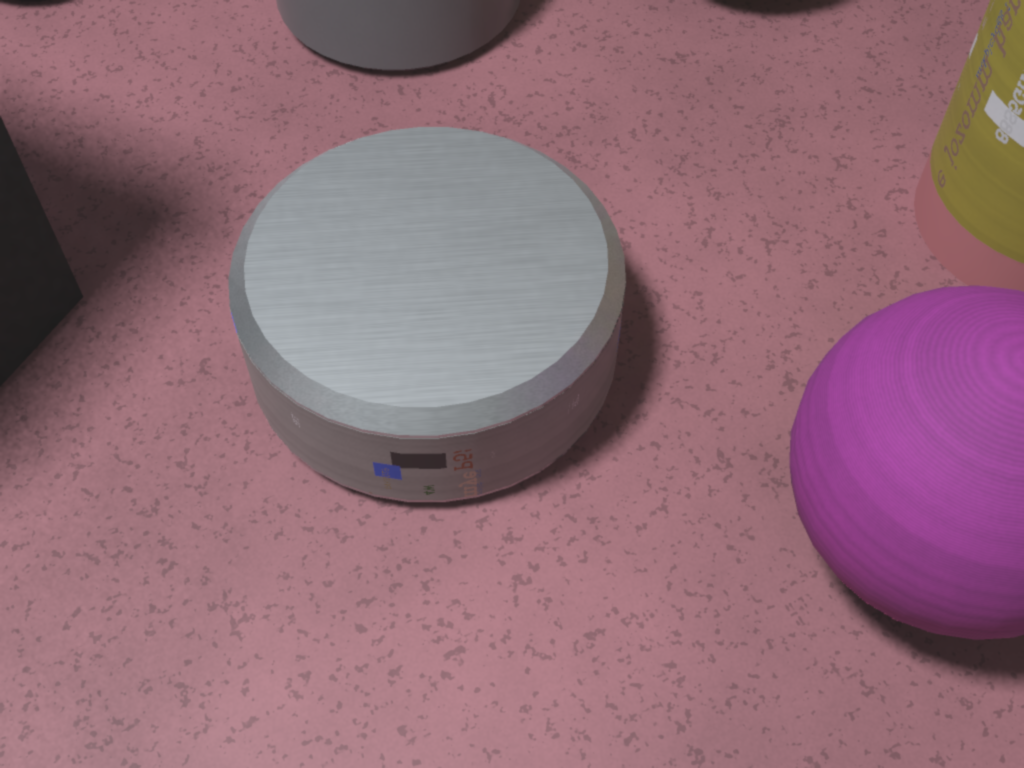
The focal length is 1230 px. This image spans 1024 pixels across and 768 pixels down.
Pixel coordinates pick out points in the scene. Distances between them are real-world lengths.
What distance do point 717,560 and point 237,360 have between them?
119 millimetres

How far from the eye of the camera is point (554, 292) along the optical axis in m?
0.256

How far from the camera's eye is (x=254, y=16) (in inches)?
14.07

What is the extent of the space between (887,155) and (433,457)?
6.26 inches

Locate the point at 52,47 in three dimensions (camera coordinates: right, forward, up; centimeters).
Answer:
(-13.0, 35.0, 9.5)

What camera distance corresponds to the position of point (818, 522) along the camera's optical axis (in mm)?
228

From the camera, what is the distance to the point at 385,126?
0.332 metres

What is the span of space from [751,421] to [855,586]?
5.9 centimetres

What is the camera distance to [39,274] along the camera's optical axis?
0.279 metres

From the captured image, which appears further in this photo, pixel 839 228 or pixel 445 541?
pixel 839 228

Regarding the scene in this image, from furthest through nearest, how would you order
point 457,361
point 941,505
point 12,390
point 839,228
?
1. point 839,228
2. point 12,390
3. point 457,361
4. point 941,505

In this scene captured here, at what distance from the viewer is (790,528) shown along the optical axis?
0.868 ft

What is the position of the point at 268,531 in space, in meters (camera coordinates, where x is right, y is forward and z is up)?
(-0.052, 0.264, -0.032)

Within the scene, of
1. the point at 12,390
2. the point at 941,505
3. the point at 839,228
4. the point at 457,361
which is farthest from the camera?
the point at 839,228

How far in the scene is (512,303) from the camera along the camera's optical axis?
0.834 feet

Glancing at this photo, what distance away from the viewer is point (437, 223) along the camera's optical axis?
0.874ft

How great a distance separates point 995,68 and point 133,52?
228mm

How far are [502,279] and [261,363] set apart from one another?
5.2cm

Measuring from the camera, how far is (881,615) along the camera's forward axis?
0.831 feet

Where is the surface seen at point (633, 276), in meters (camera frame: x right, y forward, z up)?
(0.030, 0.303, 0.026)

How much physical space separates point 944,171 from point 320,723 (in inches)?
7.50

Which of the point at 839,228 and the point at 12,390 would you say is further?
the point at 839,228
